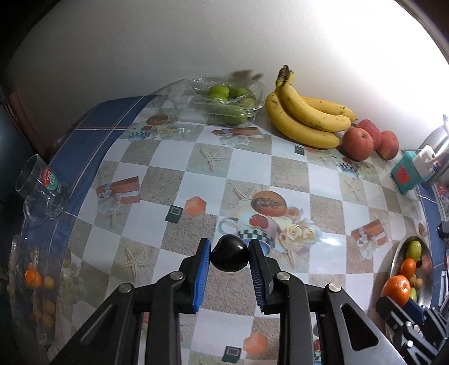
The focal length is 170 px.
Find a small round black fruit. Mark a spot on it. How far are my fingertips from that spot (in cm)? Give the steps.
Where the fingertips would meet: pixel (227, 242), depth ≈ 13.1 cm
Small round black fruit: pixel (229, 256), depth ≈ 10.5 cm
Ahead = object depth − fingertip depth = 10.5 − 13.1 = -2.6 cm
Right of the fingertips ≈ 0.2 cm
Down from the fingertips ≈ 0.2 cm
Straight-line distance = √(ahead² + right² + down²) = √((-2.6)² + 0.2² + 0.2²) = 2.6 cm
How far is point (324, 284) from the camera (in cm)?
18.6
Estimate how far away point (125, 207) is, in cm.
23.2
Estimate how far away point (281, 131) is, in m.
0.303
